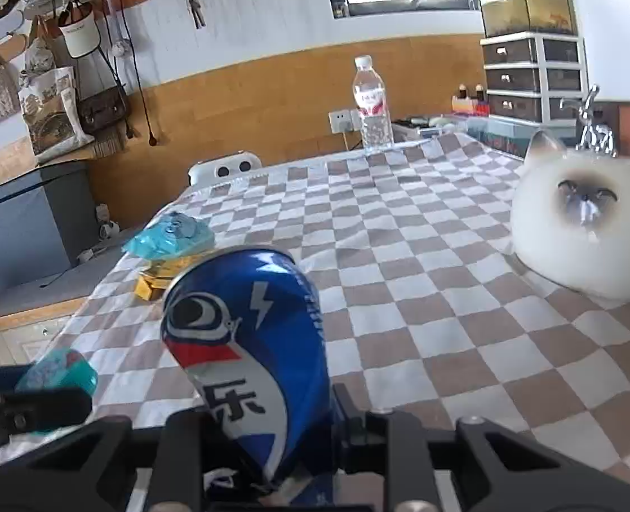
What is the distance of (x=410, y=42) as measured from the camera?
4.845 ft

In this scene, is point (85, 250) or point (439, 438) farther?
point (85, 250)

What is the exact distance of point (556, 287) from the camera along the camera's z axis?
11.57 inches

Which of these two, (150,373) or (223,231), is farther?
(223,231)

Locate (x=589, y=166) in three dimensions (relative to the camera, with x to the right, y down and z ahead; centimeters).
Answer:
(20.7, -7.1, 26.4)

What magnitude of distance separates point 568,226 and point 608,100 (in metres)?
0.13

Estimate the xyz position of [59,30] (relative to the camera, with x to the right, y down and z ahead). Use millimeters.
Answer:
(-1006, -936, 1283)

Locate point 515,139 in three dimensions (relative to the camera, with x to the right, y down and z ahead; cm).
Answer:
(60.6, -36.0, 113.5)

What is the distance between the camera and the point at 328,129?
157.4 centimetres

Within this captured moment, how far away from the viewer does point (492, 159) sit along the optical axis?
696 mm

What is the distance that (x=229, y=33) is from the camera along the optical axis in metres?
1.42

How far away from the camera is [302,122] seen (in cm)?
156.0

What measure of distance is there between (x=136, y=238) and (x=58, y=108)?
1316mm

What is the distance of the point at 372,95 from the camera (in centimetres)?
75.8

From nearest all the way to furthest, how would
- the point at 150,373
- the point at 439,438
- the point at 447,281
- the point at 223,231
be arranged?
the point at 439,438 < the point at 150,373 < the point at 447,281 < the point at 223,231

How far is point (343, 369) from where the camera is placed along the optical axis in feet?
0.85

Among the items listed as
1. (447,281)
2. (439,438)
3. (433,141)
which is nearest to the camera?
(439,438)

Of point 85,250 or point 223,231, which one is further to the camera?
point 85,250

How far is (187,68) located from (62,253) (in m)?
0.83

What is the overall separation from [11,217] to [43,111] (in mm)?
453

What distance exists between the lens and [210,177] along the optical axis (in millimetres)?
1222

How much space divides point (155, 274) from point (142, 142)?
4.352ft

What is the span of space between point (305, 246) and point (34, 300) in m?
1.14
